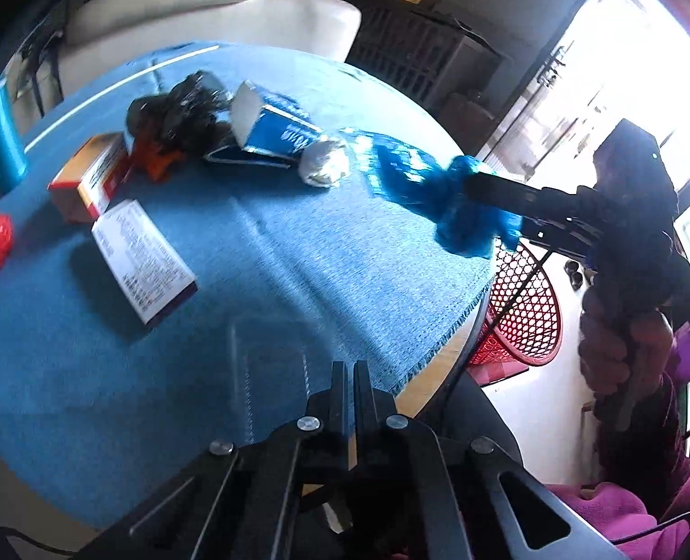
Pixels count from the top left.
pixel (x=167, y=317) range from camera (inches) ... 6.2
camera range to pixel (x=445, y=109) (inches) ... 66.3
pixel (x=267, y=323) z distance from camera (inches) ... 7.1
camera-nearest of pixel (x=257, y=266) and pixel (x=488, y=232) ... pixel (x=488, y=232)
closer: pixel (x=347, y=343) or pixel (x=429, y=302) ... pixel (x=347, y=343)
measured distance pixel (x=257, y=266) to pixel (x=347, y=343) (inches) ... 3.4
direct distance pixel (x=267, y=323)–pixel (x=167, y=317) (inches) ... 2.8
